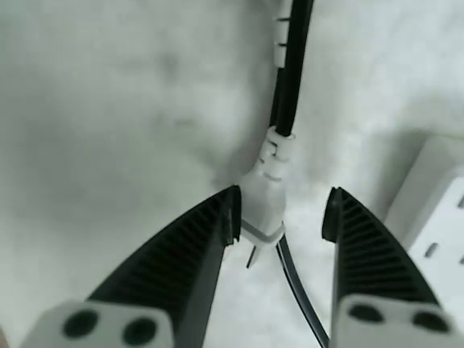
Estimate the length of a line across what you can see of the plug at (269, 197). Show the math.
Actual size ≈ 1.5 cm
Edge pixels: (241, 194), (285, 199)
Apparent size = √((285 - 241)² + (199 - 194)²) = 44 px
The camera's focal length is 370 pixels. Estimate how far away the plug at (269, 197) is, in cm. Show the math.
Depth = focal length · actual size / apparent size = 370 · 1.5 / 44 = 12.6 cm
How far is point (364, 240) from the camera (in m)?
0.100
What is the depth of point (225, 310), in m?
0.167
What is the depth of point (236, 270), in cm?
15.6
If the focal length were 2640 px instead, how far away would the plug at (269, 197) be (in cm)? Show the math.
Depth = focal length · actual size / apparent size = 2640 · 1.5 / 44 = 90.0 cm
